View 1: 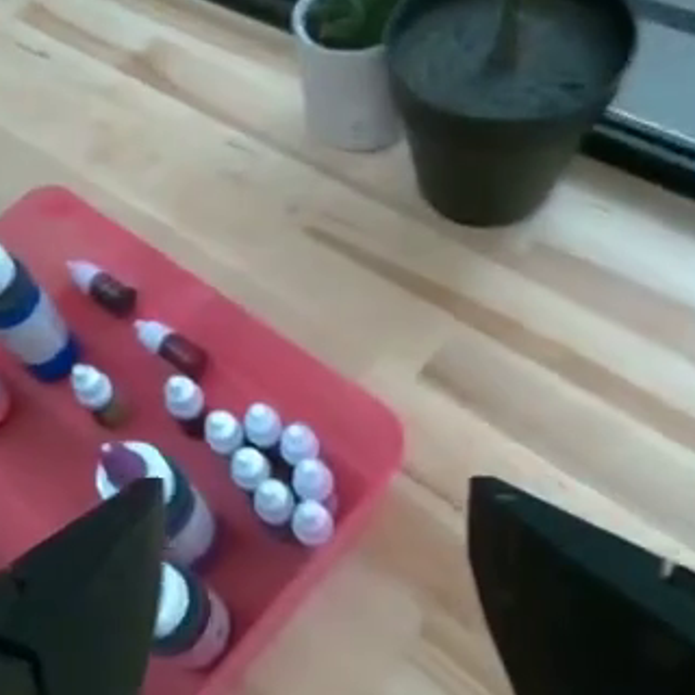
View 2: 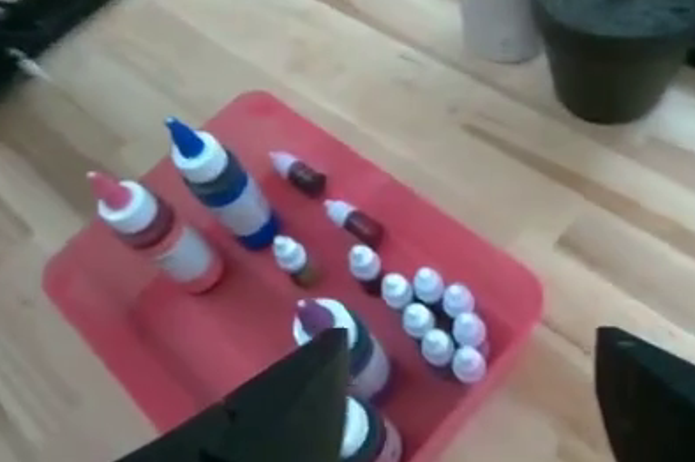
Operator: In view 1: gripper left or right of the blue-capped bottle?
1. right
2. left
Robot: 1. right
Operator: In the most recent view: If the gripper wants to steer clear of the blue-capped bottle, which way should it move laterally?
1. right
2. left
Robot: 1. right
